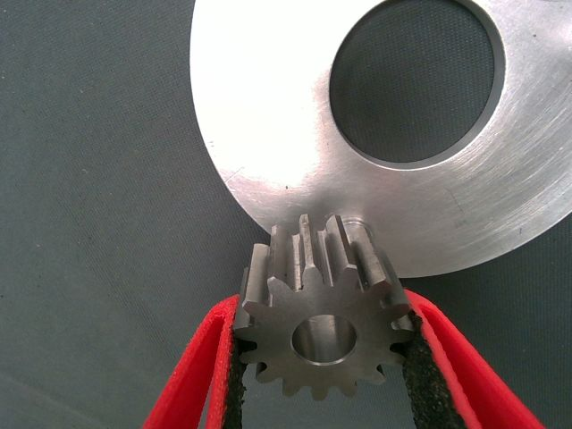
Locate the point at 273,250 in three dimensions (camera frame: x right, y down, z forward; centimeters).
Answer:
(-0.4, 0.7, 8.2)

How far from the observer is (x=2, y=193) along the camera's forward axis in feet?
0.452

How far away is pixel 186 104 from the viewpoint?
0.116 metres

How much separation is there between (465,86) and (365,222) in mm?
53

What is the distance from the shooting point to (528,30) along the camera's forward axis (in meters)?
0.093

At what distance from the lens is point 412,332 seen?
78 mm

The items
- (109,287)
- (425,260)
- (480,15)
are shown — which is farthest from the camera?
(109,287)

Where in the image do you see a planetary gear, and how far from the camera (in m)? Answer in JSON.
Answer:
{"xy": [322, 334], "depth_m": 0.088}

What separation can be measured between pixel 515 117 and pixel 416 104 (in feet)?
0.094

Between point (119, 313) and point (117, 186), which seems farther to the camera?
point (119, 313)

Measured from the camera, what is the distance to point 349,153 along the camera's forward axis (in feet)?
0.366

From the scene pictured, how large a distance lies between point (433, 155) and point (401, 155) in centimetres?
1.0

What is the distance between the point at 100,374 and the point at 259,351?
145mm

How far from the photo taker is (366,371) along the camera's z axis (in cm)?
8.4

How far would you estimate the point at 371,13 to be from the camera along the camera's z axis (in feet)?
0.322

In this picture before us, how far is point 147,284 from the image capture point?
152 mm

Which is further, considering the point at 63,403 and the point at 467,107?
the point at 63,403

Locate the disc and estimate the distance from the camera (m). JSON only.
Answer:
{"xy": [267, 115], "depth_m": 0.109}

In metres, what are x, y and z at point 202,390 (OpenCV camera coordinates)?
(-0.019, 0.037, 0.075)
